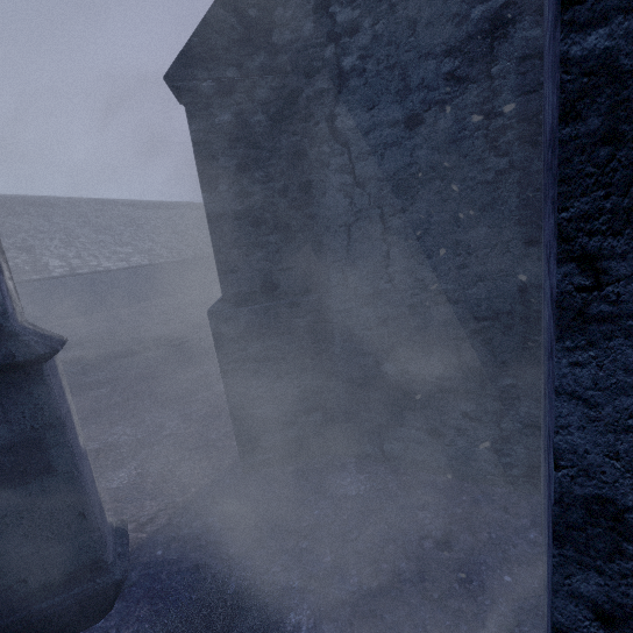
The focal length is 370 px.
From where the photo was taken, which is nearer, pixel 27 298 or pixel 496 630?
pixel 496 630

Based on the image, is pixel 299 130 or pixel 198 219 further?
pixel 198 219

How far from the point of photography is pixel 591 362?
1.30m

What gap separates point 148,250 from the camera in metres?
32.0

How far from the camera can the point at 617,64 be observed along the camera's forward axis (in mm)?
1116

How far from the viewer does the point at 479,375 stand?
393 cm

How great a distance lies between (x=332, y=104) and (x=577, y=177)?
11.4 ft

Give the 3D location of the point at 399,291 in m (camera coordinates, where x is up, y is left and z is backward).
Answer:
(0.27, -0.93, -4.18)

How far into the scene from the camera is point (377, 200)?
161 inches

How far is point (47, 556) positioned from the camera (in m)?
2.96

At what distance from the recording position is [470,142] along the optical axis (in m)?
3.53

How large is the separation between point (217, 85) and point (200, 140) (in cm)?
59

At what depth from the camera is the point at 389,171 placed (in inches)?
156

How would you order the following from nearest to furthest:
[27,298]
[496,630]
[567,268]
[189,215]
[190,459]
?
[567,268], [496,630], [190,459], [27,298], [189,215]

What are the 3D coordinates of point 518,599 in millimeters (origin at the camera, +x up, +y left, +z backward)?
(-2237, -1591, -2827)

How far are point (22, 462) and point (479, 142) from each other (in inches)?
184

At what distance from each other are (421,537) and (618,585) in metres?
2.41

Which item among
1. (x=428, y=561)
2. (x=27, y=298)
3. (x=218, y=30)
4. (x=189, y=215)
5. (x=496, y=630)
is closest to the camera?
(x=496, y=630)

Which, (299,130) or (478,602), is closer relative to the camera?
(478,602)

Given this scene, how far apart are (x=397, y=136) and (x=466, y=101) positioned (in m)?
0.67

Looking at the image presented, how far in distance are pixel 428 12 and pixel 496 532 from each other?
192 inches

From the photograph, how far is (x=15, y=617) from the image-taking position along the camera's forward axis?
9.32 ft

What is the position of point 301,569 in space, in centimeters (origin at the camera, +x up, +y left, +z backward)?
(-235, 14, -335)
